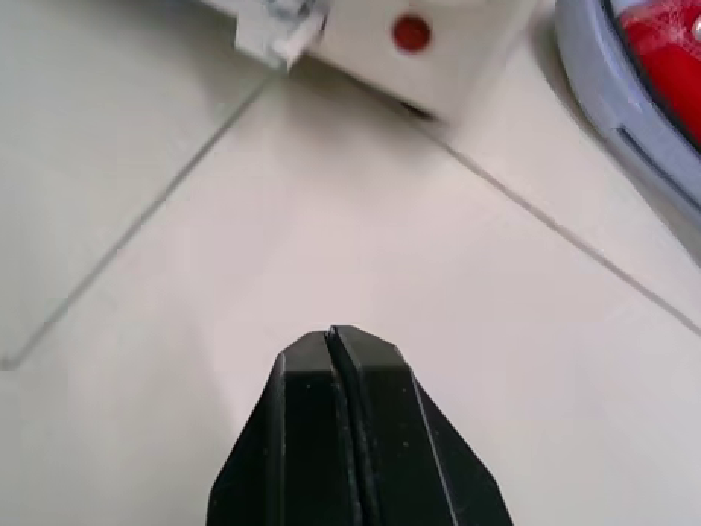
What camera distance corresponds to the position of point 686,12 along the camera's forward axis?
24.5cm

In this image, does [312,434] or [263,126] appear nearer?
[312,434]

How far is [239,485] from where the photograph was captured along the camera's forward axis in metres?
0.061

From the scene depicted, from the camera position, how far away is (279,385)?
2.80 inches

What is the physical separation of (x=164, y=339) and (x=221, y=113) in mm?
90

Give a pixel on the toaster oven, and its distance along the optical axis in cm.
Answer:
[434, 3], 17.1 cm

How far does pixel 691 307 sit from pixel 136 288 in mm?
185

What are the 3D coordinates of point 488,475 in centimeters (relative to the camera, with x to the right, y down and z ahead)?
(1.5, 2.3, 6.5)

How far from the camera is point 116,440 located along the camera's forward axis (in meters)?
0.133

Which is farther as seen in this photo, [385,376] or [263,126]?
[263,126]

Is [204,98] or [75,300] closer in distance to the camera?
[75,300]

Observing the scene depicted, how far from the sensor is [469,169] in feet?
0.741

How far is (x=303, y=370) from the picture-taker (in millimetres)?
73

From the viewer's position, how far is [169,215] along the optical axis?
6.96 inches

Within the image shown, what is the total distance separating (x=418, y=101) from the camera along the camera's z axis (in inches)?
7.59

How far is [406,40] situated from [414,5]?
1.0cm

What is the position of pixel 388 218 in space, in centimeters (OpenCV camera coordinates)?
(1.2, -1.5, 20.0)

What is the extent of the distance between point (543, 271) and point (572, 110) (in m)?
0.090
